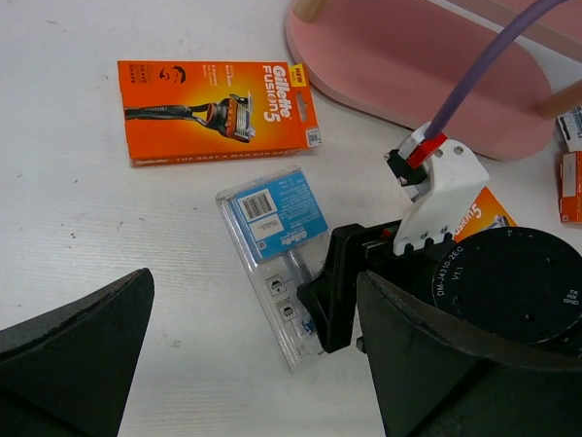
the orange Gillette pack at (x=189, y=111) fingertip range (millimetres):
267
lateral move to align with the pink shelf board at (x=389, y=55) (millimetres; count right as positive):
142
